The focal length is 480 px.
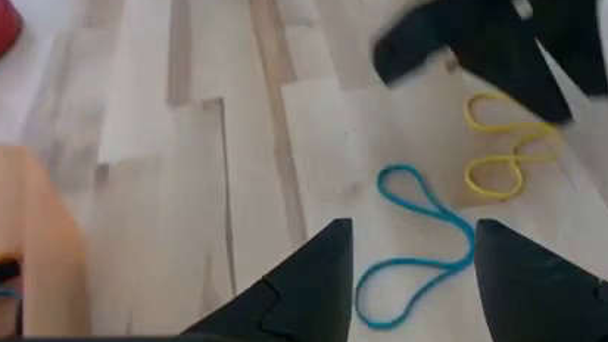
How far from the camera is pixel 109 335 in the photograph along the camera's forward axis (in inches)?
10.19

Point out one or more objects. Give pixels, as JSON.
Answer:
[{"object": "blue band", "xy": [470, 243]}, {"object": "yellow band", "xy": [513, 158]}]

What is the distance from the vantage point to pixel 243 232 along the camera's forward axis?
286 mm

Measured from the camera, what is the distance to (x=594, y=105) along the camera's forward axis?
30.6 cm

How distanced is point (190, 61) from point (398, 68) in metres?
0.219

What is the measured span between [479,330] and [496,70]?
141 millimetres

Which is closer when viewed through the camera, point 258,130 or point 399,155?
point 399,155

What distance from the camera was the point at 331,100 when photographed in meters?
0.346

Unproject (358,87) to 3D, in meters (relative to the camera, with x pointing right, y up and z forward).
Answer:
(0.041, 0.062, 0.351)

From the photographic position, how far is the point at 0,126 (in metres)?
0.378

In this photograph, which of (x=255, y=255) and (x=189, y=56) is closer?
(x=255, y=255)

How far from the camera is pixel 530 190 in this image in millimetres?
272

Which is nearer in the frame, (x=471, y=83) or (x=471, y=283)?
(x=471, y=283)

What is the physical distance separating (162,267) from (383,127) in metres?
0.161

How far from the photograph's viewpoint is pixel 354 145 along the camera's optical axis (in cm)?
31.6

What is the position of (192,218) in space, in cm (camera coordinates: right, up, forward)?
(-6.5, -2.8, 29.8)

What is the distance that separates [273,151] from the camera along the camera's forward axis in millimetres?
323

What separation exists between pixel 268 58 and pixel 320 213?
0.159 m
